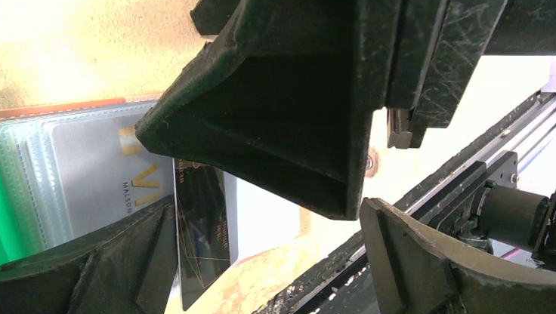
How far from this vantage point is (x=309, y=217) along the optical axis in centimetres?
23.2

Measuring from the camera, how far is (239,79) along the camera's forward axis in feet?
0.28

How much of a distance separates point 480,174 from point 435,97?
36.4cm

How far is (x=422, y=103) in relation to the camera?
0.266ft

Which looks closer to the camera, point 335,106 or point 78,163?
point 335,106

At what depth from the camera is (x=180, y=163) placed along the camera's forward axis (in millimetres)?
145

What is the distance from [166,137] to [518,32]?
0.10 m

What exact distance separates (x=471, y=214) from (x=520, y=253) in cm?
5.9

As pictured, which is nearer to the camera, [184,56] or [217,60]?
[217,60]

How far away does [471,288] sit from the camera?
2.39 inches

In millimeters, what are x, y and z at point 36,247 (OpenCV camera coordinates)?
(-87, 33, 120)

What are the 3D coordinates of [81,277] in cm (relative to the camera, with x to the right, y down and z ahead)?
(-4.4, 2.7, 7.5)

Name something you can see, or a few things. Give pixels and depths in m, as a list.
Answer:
- grey card (106, 170): 0.131 m

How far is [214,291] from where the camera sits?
0.20m

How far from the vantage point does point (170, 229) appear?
0.13 metres

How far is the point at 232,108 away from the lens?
0.306 feet

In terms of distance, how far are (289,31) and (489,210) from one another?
0.37 metres

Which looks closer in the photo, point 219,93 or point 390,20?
point 390,20
